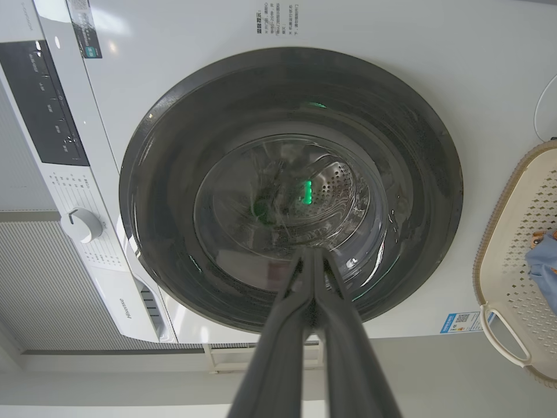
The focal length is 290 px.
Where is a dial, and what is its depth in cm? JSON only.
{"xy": [82, 227], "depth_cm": 41.5}
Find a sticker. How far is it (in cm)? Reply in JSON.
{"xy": [82, 15], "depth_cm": 28.7}
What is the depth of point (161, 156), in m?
0.331
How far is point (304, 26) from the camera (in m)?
0.301
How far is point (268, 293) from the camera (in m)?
0.505
